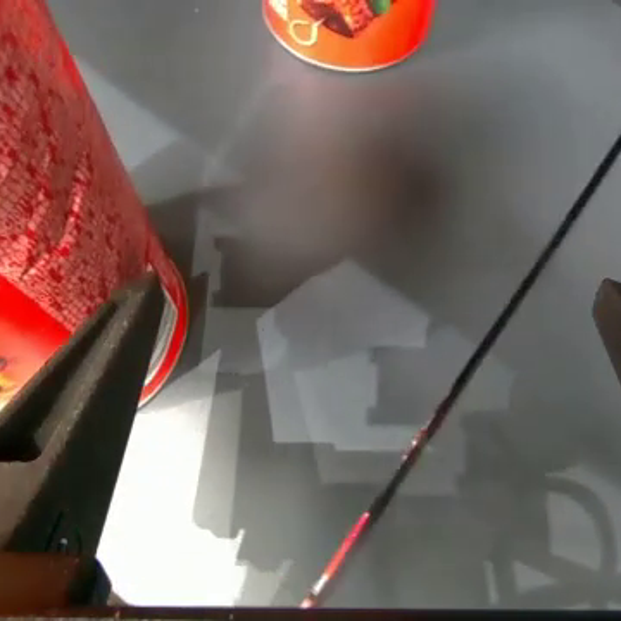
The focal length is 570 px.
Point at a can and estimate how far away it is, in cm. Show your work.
Pixel: (351, 35)
Edge pixels: (275, 36), (425, 36)
Apparent span = 425 − 275 = 150 px
Real span ≈ 5.9 cm
Distance from the camera = focal length × real span / apparent span = 570 × 5.9 / 150 = 22.4 cm
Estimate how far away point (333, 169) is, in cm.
21.4
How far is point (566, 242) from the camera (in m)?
0.21
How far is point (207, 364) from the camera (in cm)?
18.1
